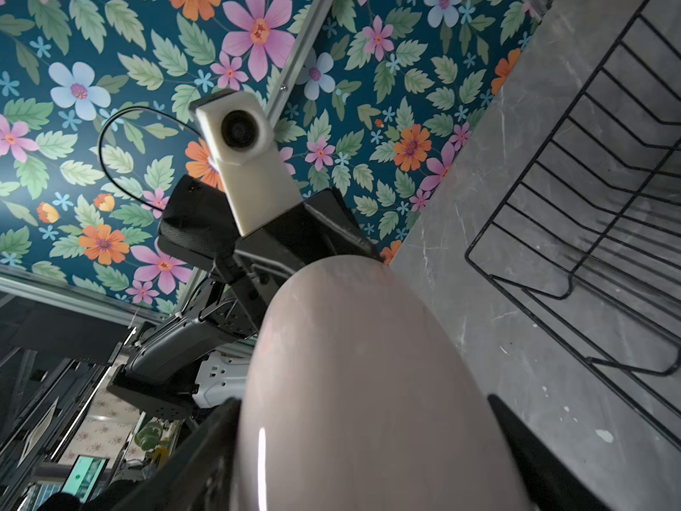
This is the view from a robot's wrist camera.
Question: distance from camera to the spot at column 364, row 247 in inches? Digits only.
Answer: 5.8

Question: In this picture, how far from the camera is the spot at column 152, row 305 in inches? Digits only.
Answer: 29.0

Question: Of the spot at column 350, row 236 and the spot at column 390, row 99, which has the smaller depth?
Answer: spot at column 350, row 236

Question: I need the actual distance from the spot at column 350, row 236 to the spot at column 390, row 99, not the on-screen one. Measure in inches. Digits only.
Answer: 22.8

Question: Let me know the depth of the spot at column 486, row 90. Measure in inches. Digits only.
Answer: 25.6

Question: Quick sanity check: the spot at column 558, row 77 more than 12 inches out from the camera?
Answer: yes

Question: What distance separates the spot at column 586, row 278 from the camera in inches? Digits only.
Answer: 12.6

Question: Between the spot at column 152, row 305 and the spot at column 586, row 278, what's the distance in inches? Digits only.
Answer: 33.9

